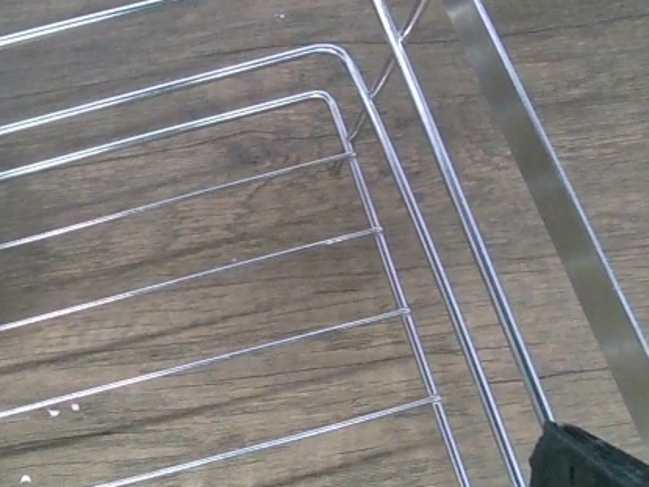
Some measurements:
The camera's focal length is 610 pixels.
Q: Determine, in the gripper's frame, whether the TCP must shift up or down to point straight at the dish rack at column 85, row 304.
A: Down.
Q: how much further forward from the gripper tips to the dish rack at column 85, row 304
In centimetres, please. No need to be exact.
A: Around 13cm.
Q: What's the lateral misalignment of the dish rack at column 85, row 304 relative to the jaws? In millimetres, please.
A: Left: 63mm.
